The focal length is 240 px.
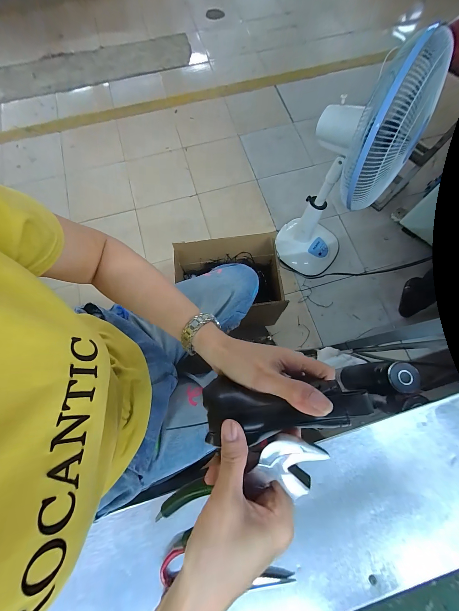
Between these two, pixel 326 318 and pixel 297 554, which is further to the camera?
pixel 326 318

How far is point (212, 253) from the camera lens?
1.066 metres

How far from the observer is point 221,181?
159.5 centimetres

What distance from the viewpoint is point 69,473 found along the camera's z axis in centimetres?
16.5

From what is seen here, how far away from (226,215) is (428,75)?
112.4 centimetres

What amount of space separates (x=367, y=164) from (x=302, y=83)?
1579mm

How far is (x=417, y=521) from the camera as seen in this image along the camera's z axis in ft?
1.290

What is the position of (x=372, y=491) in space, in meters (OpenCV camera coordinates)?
(0.246, 0.320, 0.406)

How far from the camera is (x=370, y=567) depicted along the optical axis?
1.233ft

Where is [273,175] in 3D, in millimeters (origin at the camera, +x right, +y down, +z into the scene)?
(285, -855, 1536)

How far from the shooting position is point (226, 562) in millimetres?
161

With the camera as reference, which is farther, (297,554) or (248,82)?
(248,82)

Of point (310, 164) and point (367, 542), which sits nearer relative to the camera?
point (367, 542)

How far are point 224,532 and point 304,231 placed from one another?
51.10 inches

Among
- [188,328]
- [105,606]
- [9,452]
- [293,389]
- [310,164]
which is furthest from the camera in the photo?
[310,164]

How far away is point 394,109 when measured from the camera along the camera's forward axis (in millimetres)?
527

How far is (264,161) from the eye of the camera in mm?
1576

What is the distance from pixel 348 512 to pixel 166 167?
1825mm

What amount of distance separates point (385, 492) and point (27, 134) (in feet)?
8.423

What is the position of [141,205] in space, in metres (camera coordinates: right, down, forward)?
(-0.613, -0.699, 1.634)

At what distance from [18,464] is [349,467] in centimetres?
47.5

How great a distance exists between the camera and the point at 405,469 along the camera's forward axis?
41.8cm

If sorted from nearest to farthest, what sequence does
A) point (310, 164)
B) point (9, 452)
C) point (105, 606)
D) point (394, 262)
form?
point (9, 452), point (105, 606), point (394, 262), point (310, 164)
